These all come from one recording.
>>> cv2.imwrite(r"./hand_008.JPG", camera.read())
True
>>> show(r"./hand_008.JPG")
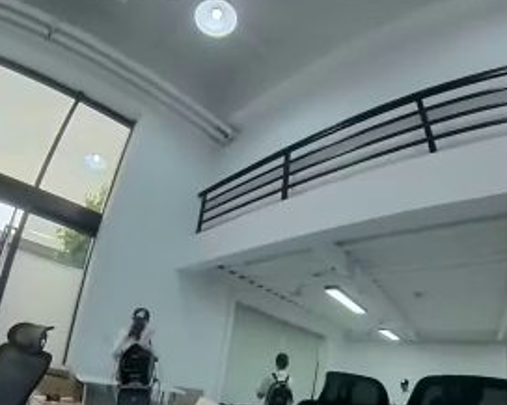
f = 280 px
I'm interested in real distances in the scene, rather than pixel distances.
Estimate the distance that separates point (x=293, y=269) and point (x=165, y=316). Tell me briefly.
Best guess: 1.82 m.
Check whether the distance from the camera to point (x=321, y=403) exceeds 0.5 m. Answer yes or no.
yes
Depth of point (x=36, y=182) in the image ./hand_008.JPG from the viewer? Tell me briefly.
Around 2.83 m.
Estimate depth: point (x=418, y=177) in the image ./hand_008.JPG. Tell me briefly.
2.08 m or so.
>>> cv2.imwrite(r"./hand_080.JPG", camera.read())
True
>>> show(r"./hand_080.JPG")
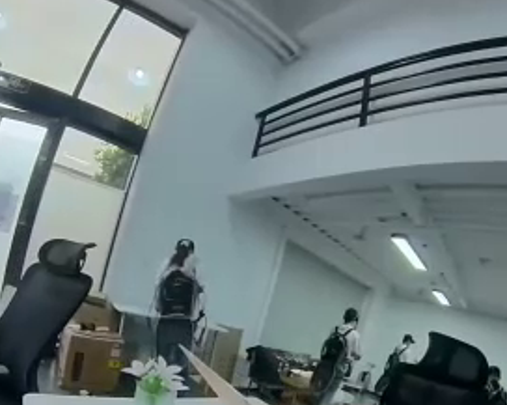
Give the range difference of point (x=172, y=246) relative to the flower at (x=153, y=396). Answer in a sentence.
It's 2.62 m farther away.
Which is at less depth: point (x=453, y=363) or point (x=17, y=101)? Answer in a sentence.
The closer one is point (x=453, y=363).
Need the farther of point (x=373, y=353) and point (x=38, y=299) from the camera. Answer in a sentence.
Point (x=373, y=353) lies farther out.
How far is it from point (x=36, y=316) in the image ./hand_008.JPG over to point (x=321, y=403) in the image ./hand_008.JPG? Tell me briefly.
Approximately 3.01 m.
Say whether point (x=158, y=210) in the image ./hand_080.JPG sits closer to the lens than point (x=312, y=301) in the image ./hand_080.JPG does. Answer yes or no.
yes
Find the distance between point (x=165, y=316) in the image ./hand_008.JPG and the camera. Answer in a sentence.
It's 3.20 m away.
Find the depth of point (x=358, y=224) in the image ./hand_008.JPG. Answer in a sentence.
That's 2.28 m.
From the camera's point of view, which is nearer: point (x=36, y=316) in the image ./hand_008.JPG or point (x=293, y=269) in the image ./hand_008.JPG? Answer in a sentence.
Point (x=36, y=316) in the image ./hand_008.JPG is the nearer one.
